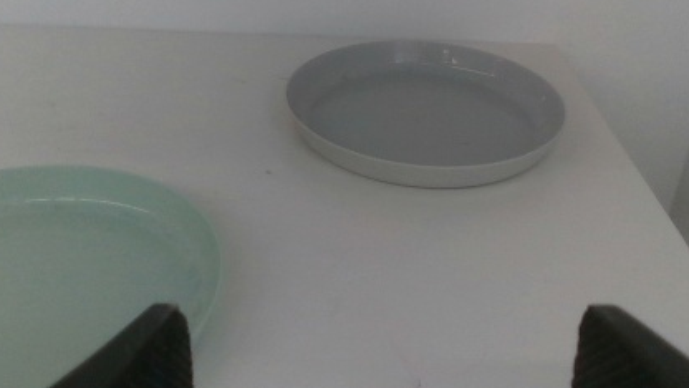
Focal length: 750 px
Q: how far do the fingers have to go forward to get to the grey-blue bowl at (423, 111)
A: 39.9 centimeters in the pointing direction.
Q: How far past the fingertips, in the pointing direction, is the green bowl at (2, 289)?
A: The green bowl at (2, 289) is 20.2 centimeters ahead.
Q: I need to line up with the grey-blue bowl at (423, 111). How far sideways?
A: Roughly 4.4 centimeters to the right for the grey-blue bowl at (423, 111).
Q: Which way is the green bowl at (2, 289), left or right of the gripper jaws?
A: Left, judging by the image.
